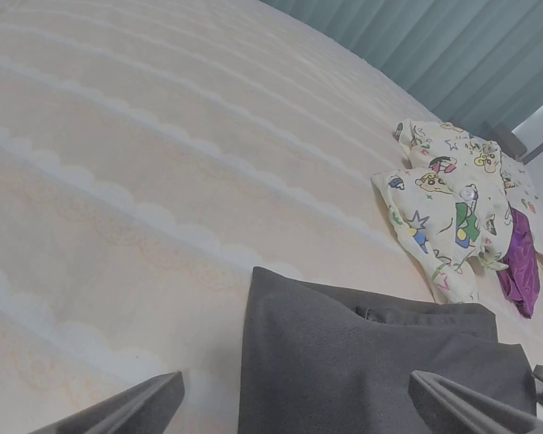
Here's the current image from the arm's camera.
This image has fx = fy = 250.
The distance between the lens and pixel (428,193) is 23.2 cm.
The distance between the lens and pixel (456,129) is 38.5 cm.
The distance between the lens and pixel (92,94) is 17.6 cm.
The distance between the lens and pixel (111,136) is 15.9 cm.
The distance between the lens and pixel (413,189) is 23.0 cm.
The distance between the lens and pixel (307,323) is 11.6 cm.
